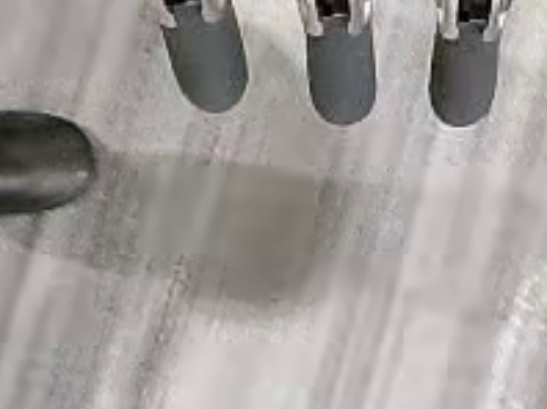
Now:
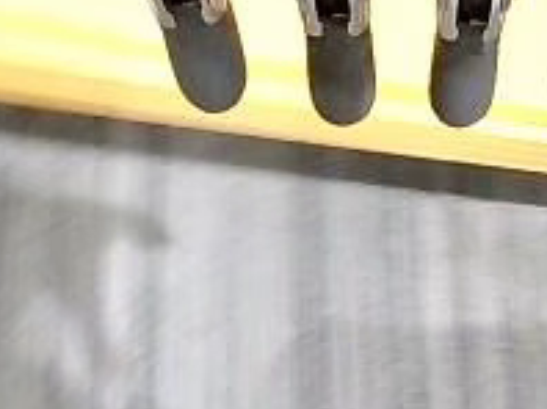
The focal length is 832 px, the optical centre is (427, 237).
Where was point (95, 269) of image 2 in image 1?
out of view
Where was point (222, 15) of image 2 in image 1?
on the gripper
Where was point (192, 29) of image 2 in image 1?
on the gripper
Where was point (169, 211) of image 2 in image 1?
out of view
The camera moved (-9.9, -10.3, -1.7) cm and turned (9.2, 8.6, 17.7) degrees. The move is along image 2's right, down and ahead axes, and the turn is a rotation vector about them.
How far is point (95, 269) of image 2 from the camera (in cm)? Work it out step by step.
In image 1: out of view, so can't triangulate
Estimated depth ≈ 56.0 cm
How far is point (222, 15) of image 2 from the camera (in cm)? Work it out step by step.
In image 1: it moves with the camera, so can't triangulate
Estimated depth ≈ 14.3 cm
